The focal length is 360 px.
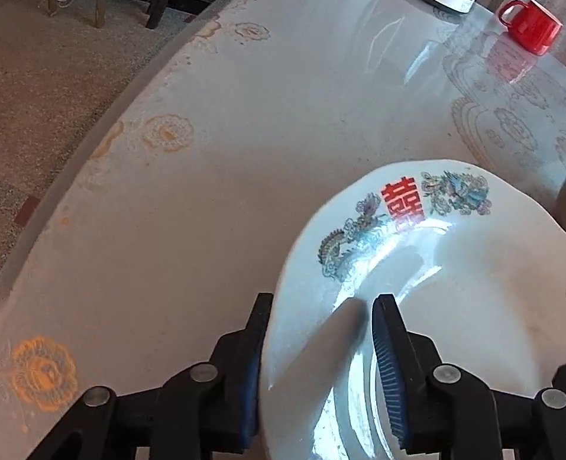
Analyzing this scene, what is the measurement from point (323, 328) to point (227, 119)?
0.400 feet

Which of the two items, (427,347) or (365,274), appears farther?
(365,274)

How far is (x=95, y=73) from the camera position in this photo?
4.130 feet

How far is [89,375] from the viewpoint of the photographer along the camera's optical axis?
10.6 cm

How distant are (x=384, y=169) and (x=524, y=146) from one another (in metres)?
0.230

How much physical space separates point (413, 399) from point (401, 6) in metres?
0.438

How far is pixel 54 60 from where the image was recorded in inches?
48.48

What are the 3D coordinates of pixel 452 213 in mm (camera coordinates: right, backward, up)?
(75, -150, 7)

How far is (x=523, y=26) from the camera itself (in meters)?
0.462

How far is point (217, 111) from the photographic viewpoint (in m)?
0.182

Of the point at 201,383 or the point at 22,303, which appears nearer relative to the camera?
the point at 201,383

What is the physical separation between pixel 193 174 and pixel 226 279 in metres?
0.051

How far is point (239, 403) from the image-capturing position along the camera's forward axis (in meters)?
0.073

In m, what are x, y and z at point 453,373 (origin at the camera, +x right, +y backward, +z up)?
(0.039, -0.073, -0.034)

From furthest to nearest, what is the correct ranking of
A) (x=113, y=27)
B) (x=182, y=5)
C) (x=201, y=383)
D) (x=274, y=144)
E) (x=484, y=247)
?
(x=182, y=5) → (x=113, y=27) → (x=274, y=144) → (x=484, y=247) → (x=201, y=383)

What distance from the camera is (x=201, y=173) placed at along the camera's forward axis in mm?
160

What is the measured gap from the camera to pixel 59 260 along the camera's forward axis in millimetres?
122

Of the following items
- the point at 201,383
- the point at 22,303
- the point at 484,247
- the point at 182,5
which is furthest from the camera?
the point at 182,5

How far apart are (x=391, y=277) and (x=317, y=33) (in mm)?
213

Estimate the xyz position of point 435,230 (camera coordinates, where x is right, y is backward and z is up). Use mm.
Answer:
(66, -148, -1)

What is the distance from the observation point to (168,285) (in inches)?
5.15

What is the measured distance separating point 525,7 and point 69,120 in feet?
4.536

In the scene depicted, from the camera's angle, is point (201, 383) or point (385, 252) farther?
point (385, 252)
